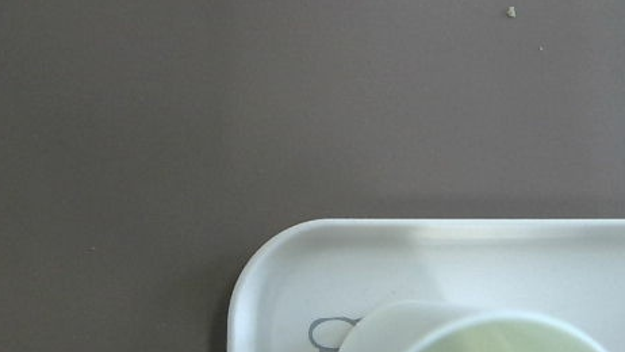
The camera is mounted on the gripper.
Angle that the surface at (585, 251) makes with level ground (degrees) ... 2 degrees
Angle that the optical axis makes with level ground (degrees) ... 81 degrees
